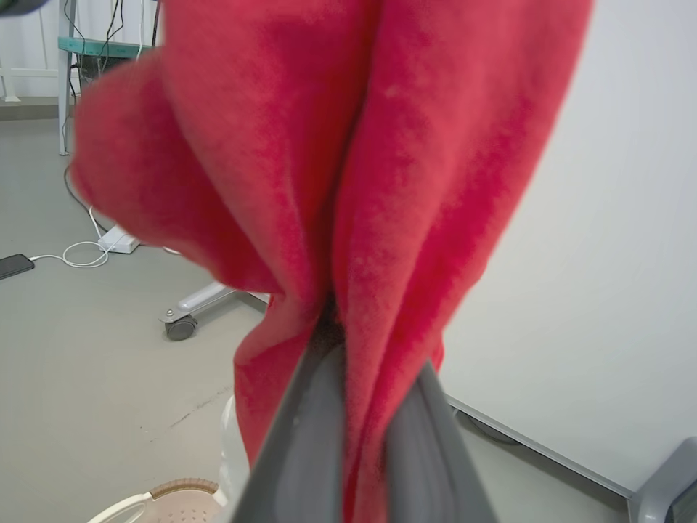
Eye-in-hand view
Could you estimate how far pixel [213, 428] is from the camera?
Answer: That's 657 mm.
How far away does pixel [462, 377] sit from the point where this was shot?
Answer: Pixel [462, 377] sits about 675 mm away.
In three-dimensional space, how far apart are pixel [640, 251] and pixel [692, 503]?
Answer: Approximately 452 mm.
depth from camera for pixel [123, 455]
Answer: Pixel [123, 455] sits about 591 mm away.
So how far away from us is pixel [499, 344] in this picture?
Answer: The camera is 610 mm from pixel [499, 344].
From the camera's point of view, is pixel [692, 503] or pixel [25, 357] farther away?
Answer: Looks like pixel [25, 357].
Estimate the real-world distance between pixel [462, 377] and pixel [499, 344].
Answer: Around 111 mm, point to point.
